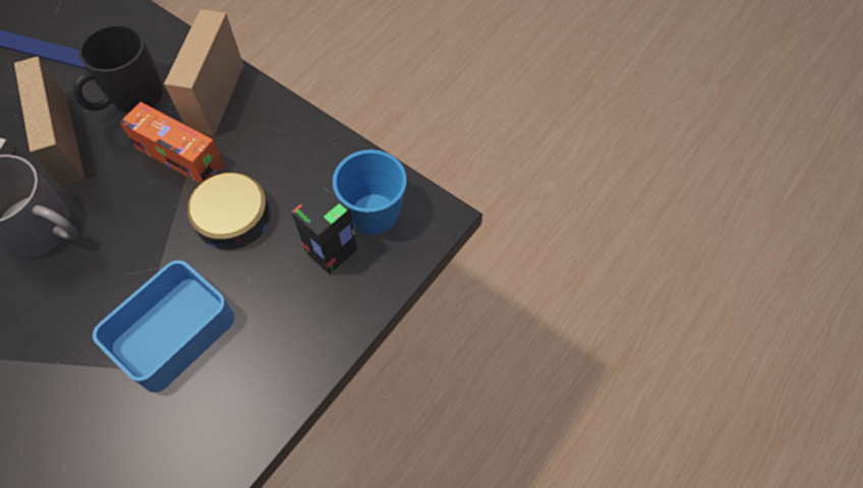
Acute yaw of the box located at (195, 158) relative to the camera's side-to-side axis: 30°
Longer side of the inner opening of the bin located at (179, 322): 108 mm
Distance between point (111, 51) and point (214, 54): 144 mm
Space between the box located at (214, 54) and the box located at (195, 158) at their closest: 16 mm
